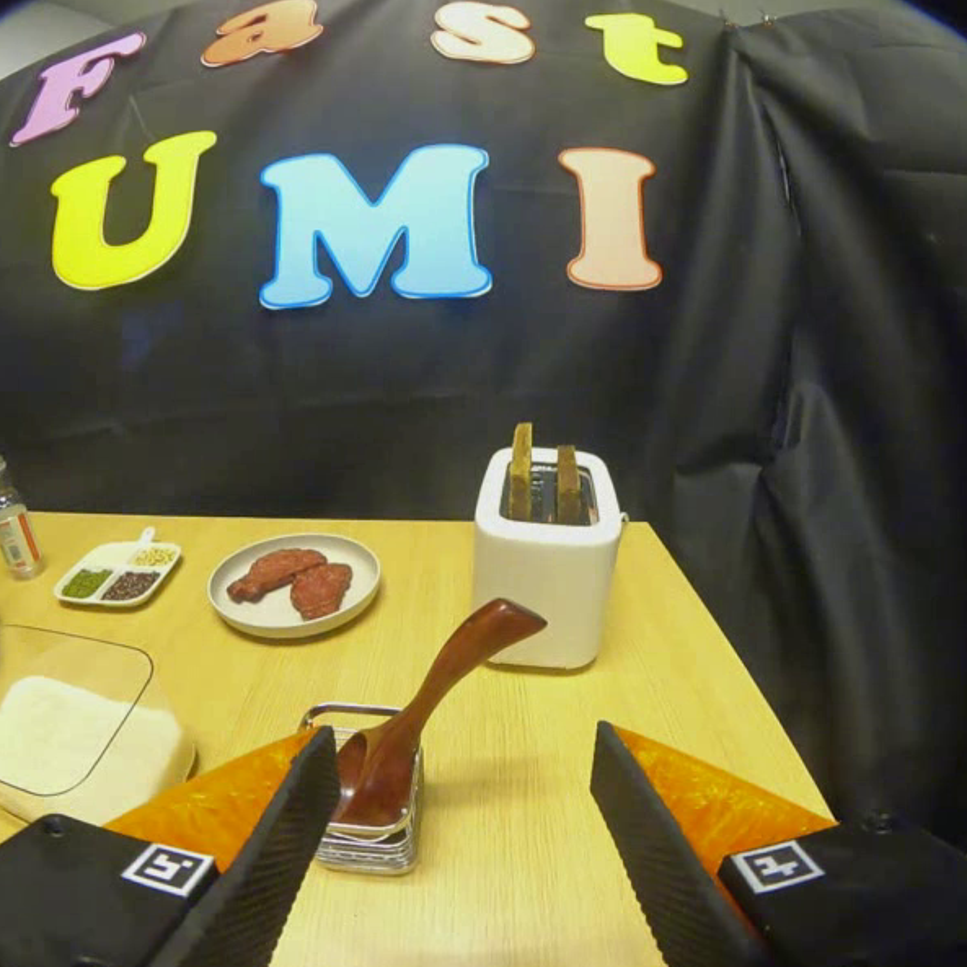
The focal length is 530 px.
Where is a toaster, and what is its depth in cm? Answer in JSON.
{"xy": [547, 566], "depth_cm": 42.0}
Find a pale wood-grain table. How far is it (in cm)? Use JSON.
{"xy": [543, 900], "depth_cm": 24.0}
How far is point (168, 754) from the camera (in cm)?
30.8
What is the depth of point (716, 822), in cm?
8.1
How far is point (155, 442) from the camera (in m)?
0.762
